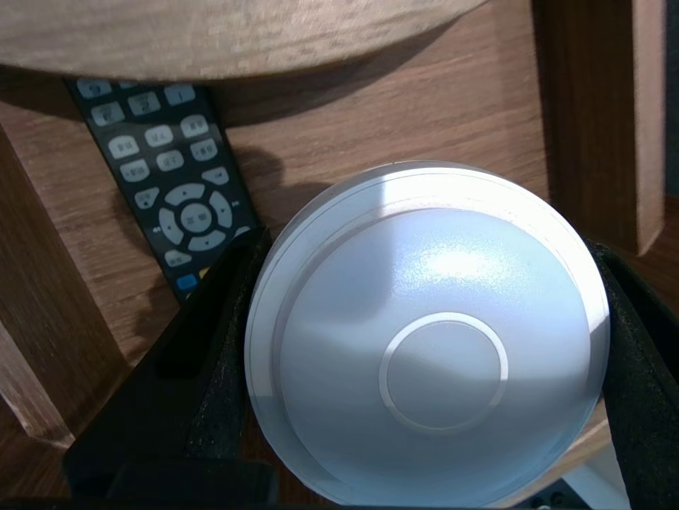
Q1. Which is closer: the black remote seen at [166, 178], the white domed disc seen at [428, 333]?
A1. the white domed disc

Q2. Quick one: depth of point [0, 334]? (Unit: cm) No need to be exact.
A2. 17 cm

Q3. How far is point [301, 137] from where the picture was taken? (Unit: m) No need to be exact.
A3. 0.22 m

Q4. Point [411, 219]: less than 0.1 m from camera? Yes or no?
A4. yes

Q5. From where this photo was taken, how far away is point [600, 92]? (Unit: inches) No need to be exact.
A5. 8 in

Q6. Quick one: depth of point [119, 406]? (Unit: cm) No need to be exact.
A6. 7 cm

